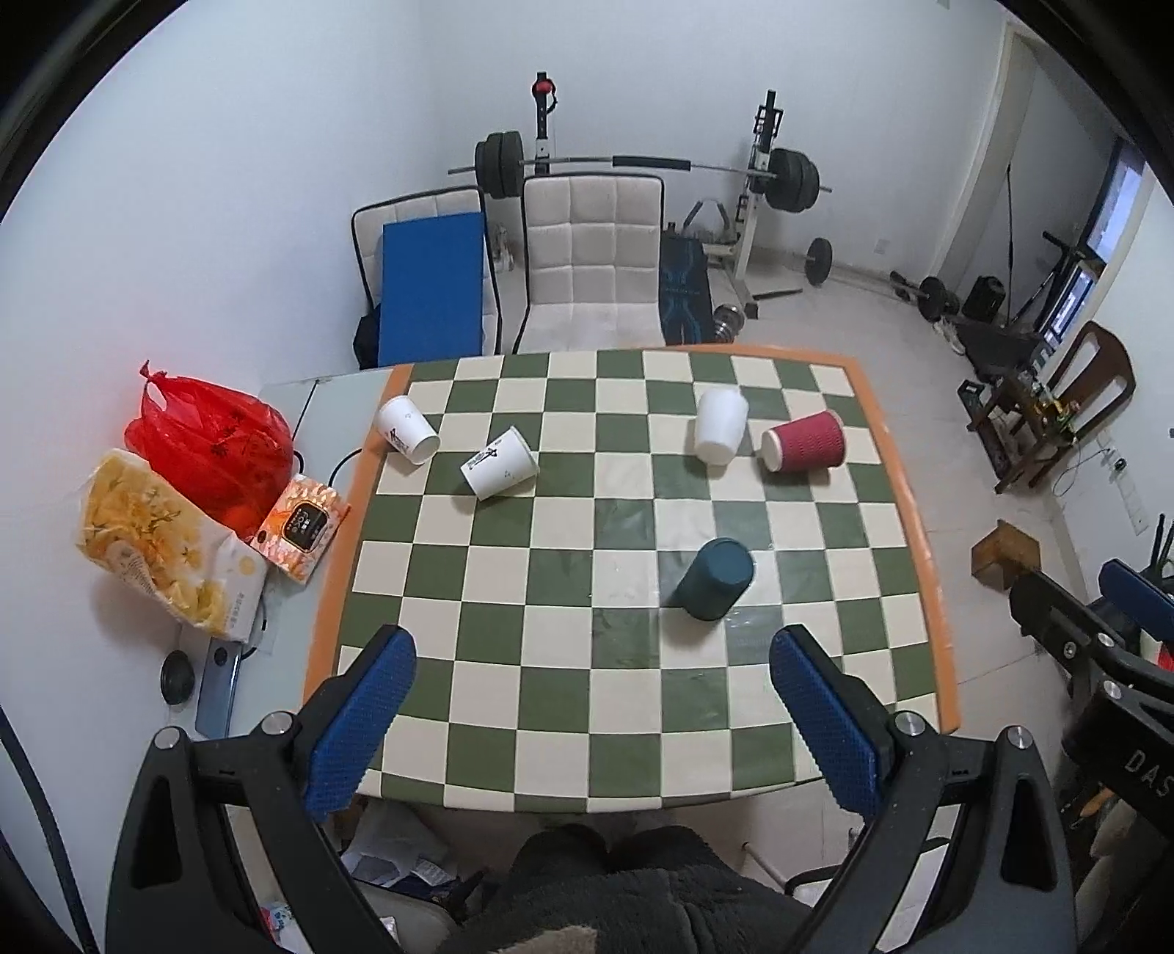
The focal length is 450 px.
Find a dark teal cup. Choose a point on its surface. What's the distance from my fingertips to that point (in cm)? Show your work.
Where the fingertips would meet: pixel (587, 614), depth: about 13.1 cm
Dark teal cup: pixel (714, 578), depth: about 42.2 cm
Forward = object depth - fingertip depth = 42.2 - 13.1 = 29.1 cm
Right of the fingertips: about 12.3 cm
Down from the fingertips: about 4.5 cm
Straight-line distance = sqrt(forward^2 + right^2 + down^2) = sqrt(29.1^2 + 12.3^2 + 4.5^2) = 31.9 cm
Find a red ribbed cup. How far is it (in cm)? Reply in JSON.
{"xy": [802, 441], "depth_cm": 56.7}
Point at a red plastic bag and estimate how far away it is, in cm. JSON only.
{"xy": [210, 448], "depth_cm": 45.6}
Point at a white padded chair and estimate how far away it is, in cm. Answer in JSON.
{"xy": [591, 265], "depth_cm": 120.4}
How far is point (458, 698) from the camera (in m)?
0.461
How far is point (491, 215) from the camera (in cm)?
194.9
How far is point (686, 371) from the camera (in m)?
0.725
